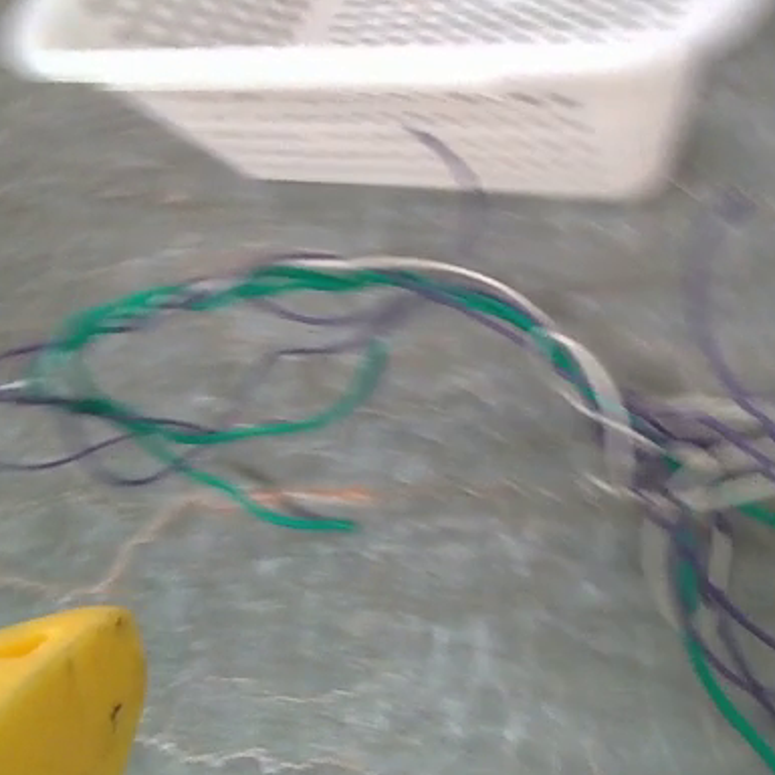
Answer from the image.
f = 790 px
[request] Which way and how far, horizontally and vertically, to line the fingers up with the white basket located at (535, 17) in inches?
[reply] Adjust 1.1 inches to the right and 2.0 inches up.
[request] How far is it, along the gripper's heading, from the fingertips to the white basket located at (535, 17) in inches?
[reply] 12.6 inches forward.
